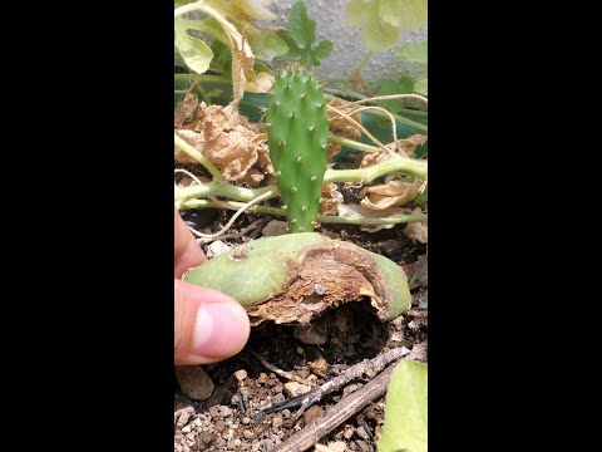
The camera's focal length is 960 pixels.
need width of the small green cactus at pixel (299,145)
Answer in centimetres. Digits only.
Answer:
1.8
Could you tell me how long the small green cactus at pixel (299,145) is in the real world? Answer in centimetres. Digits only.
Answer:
4.9
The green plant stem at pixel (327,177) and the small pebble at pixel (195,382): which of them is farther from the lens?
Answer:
green plant stem
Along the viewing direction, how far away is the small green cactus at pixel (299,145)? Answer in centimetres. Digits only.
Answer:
29.0
